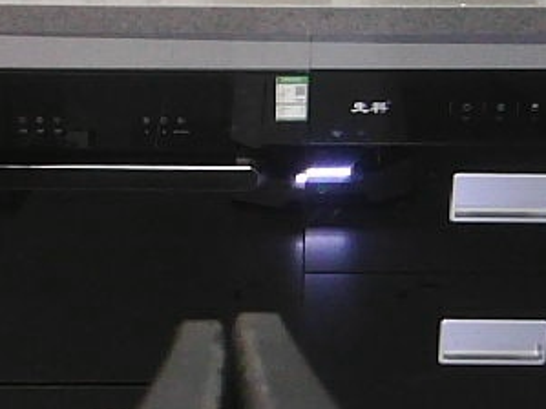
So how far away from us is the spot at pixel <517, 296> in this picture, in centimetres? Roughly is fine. 139 cm.
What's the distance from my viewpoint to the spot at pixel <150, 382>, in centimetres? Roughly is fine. 139 cm.
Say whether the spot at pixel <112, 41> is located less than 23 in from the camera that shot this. No.
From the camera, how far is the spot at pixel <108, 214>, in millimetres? 1301 mm.
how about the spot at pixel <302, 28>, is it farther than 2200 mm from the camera No.
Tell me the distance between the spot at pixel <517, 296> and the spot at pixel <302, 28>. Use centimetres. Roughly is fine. 53 cm.
